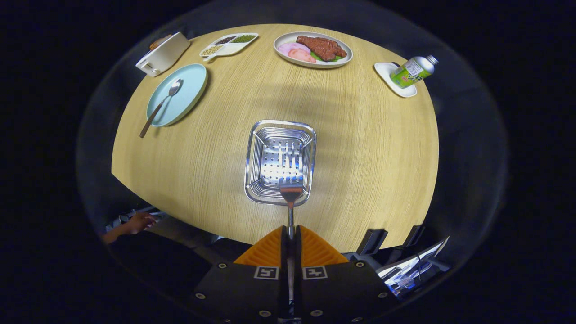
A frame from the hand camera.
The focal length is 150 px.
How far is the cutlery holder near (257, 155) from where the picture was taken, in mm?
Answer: ~258 mm
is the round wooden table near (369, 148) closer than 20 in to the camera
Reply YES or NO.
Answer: YES
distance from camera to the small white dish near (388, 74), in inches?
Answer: ~10.1 in
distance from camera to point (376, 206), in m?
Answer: ~0.260 m
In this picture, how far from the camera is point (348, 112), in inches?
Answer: ~10.1 in
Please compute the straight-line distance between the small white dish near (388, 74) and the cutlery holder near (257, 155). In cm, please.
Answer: ~42.4 cm
